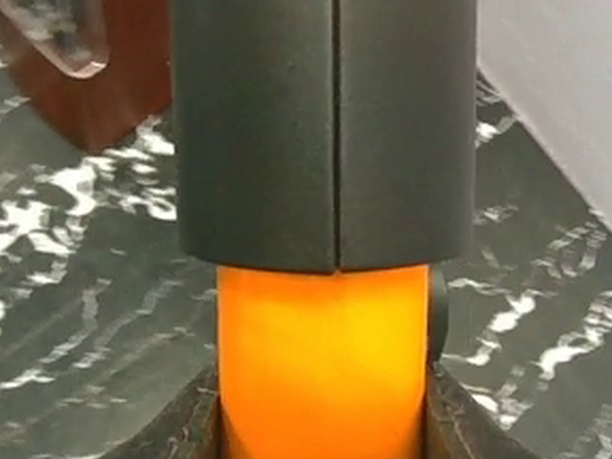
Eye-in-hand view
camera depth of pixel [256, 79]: 110 mm.
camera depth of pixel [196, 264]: 453 mm.
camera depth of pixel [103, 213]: 458 mm.
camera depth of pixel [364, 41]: 108 mm.
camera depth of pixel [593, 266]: 475 mm.
